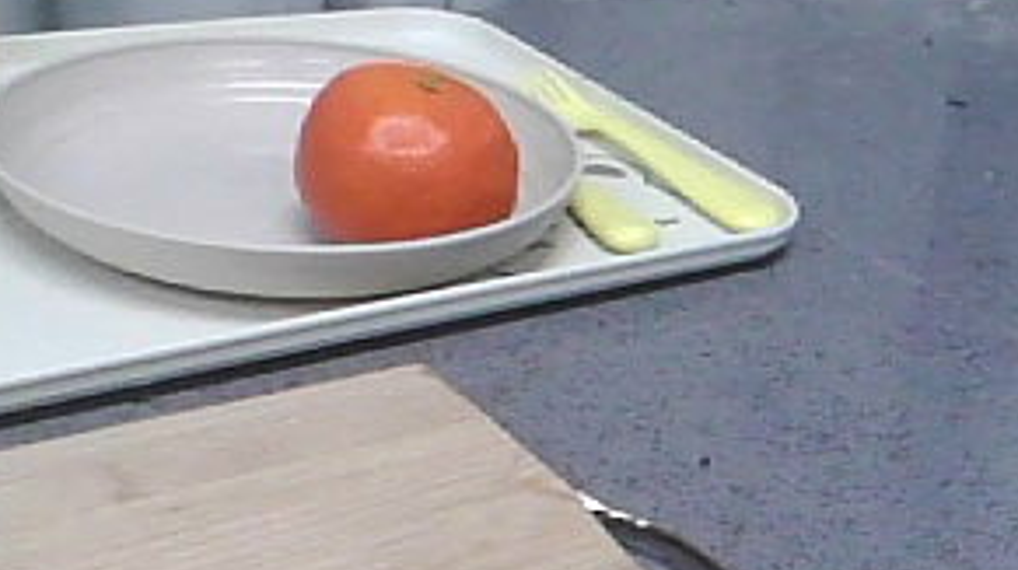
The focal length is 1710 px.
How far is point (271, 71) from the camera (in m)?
0.67
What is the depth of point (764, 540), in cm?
45.7
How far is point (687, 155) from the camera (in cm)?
66.9
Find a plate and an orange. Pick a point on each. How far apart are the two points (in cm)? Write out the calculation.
Plate: at (145, 155), depth ≈ 62.0 cm
Orange: at (411, 155), depth ≈ 52.7 cm
Gap in the image plane ≈ 11.3 cm
Depth gap = 62.0 - 52.7 = 9.3 cm
Total distance = √(gap in the image plane² + depth gap²) = √(11.3² + 9.3²) = 14.6 cm
